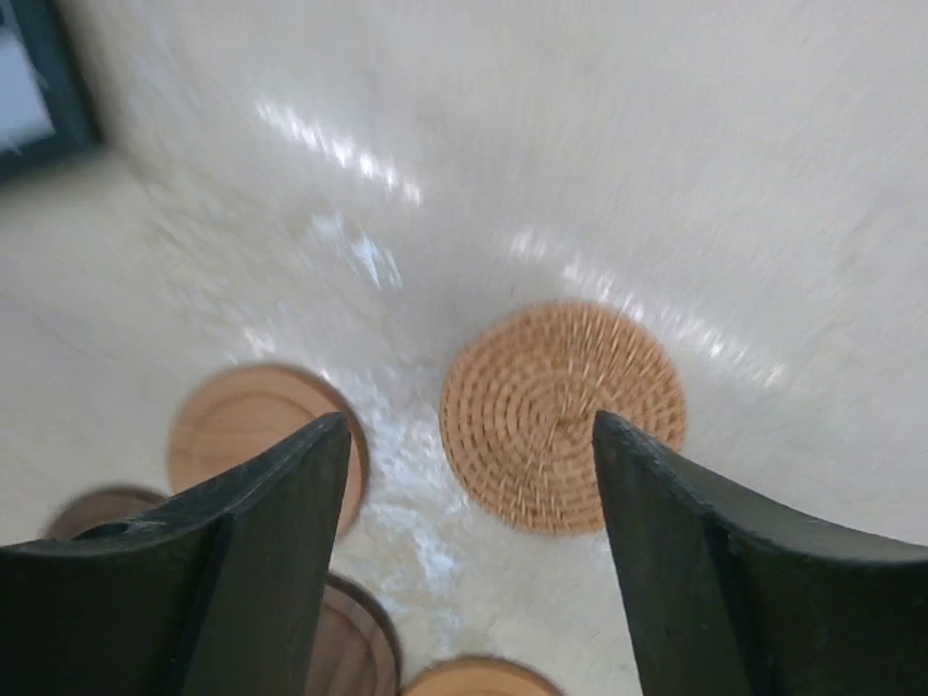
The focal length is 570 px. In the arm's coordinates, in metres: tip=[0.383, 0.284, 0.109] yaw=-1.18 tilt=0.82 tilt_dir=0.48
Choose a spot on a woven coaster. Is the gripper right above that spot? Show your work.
Woven coaster: at (524, 395)
Going straight down, the gripper lands at: (493, 387)
Error right in the image ≈ 0.013 m
Error up in the image ≈ -0.003 m
Image right, in the arm's axes = (cos(yaw), sin(yaw)) = (cos(-1.18), sin(-1.18)) = (0.381, -0.925)
Image up, in the arm's axes = (-sin(yaw), cos(yaw)) = (0.925, 0.381)
Move = error right × image right + error up × image up = 0.013 × (0.381, -0.925) + (-0.003) × (0.925, 0.381) = (0.002, -0.013) m
Target = tip + move = (0.383, 0.284) + (0.002, -0.013) = (0.385, 0.271) m
Distance to move = √(0.002² + (-0.013)²) = 0.013 m
Lined up (within 0.02 m)? 0.013 < 0.02, so yes
